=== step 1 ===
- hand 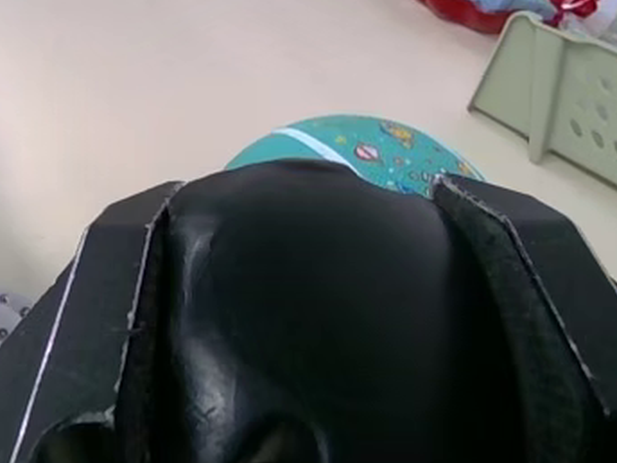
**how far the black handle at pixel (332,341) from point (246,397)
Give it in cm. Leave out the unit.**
1.0

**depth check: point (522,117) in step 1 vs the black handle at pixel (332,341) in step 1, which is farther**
point (522,117) in step 1

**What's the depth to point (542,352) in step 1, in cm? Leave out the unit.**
6.7

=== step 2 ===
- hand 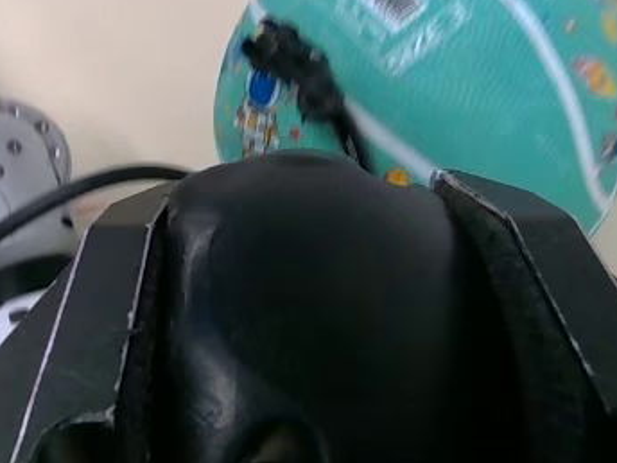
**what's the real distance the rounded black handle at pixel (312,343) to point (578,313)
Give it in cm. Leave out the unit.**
2.4

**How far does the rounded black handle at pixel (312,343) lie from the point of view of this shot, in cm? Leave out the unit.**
6.7

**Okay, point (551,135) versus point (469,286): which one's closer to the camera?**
point (469,286)

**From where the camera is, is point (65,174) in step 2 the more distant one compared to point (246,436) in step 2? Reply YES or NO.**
YES

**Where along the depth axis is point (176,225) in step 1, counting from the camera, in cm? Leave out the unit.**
7.6

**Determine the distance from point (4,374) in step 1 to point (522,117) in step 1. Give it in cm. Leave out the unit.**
60.1

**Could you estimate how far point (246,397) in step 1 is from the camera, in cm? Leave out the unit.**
6.5

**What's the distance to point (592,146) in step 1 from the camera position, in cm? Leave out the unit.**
57.8

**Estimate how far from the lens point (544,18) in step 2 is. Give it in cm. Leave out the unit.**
24.9

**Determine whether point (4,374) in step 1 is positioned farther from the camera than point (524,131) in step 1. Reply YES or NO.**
NO

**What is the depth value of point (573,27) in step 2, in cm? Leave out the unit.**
25.7

